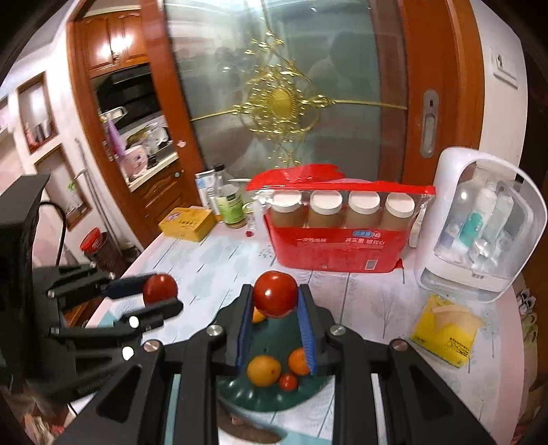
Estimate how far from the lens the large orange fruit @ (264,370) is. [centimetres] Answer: Maybe 26.9 cm.
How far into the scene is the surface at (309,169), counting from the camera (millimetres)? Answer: Somewhere near 334 mm.
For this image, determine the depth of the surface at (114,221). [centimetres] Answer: The surface at (114,221) sits about 125.2 cm away.
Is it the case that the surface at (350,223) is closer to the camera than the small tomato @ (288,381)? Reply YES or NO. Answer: NO
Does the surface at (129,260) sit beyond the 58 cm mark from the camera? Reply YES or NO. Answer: YES
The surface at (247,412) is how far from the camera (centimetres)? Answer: 25.2 cm.
